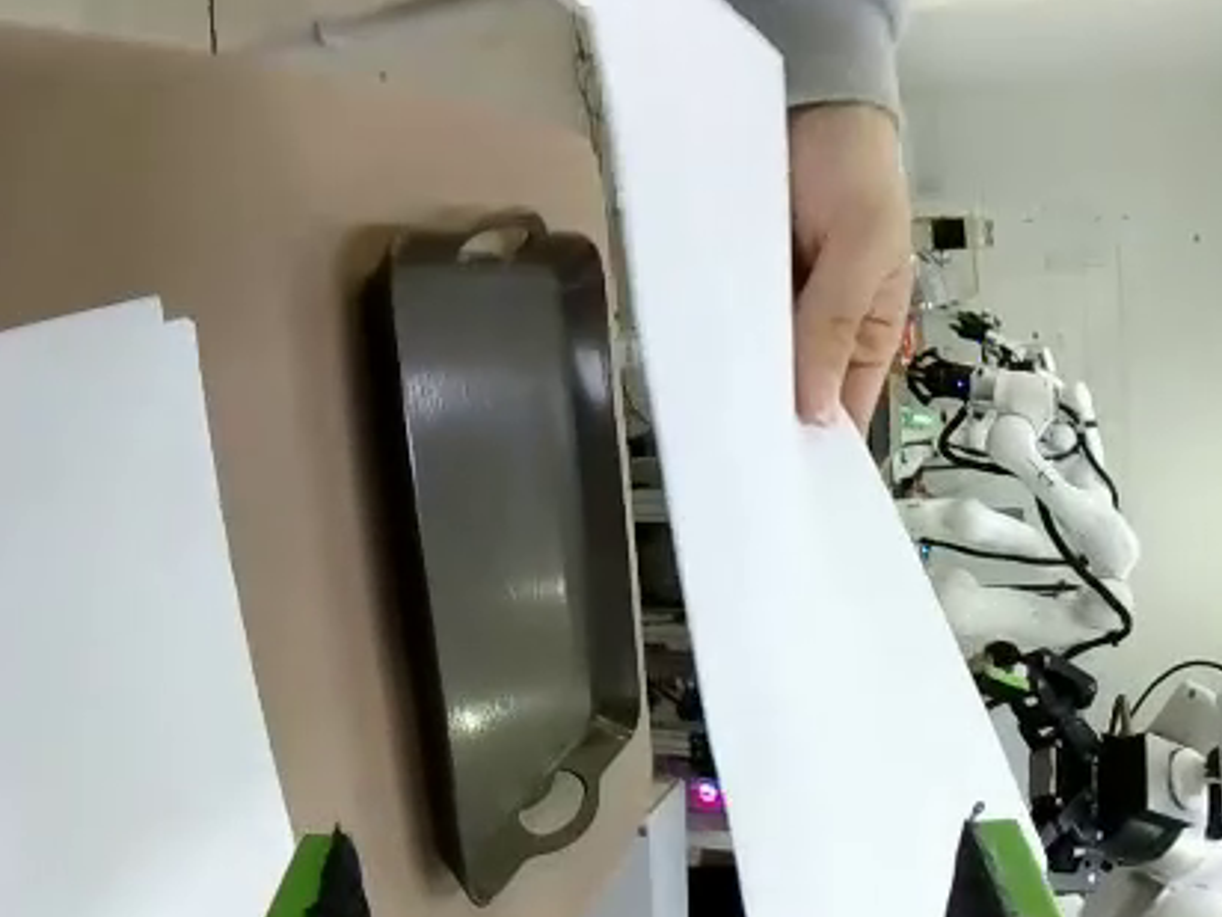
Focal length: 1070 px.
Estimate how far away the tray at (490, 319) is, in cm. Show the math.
True size ≈ 40.3 cm
Opposite edges: (478, 230), (544, 853)
Size in the image = √((544 - 478)² + (853 - 230)²) = 626 px
Depth = focal length · true size / size in the image = 1070 · 40.3 / 626 = 68.9 cm
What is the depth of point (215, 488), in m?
0.439
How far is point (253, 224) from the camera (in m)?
0.458
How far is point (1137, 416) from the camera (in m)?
4.779
